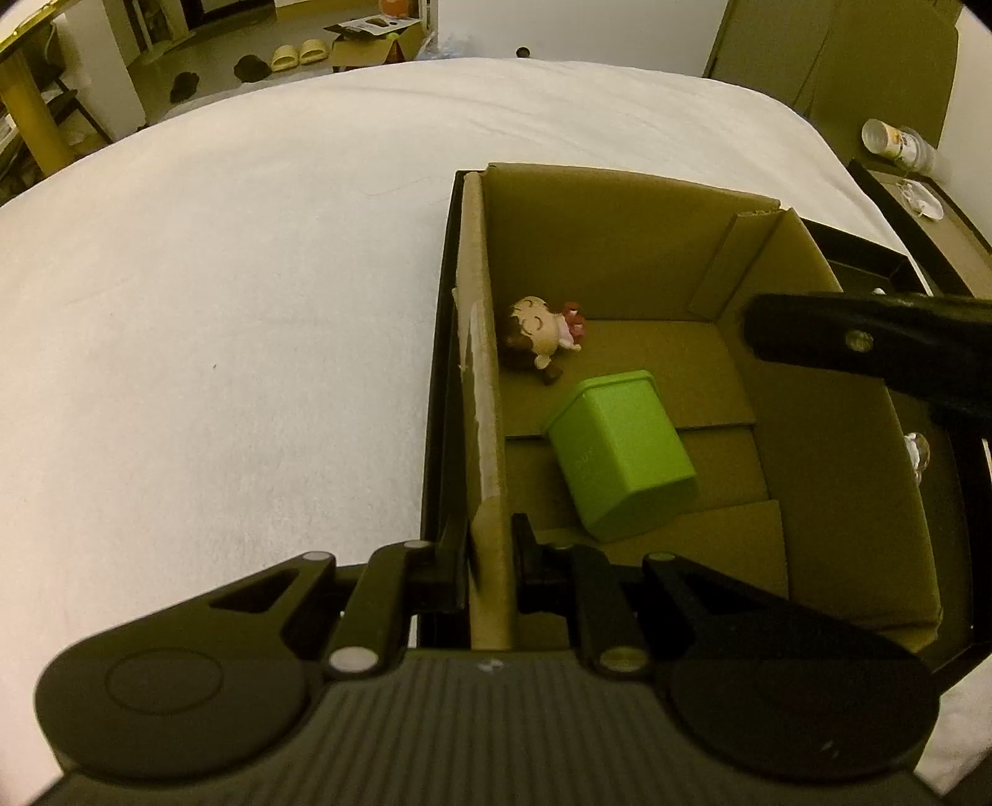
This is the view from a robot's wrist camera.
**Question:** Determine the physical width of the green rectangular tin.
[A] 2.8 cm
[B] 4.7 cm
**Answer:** B

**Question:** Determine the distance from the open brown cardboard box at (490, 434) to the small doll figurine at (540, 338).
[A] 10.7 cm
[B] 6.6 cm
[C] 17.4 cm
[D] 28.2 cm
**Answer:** A

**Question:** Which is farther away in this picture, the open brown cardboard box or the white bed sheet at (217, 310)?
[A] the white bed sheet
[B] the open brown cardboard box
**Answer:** A

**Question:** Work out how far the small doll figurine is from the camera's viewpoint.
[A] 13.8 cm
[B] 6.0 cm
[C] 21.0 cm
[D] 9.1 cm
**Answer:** C

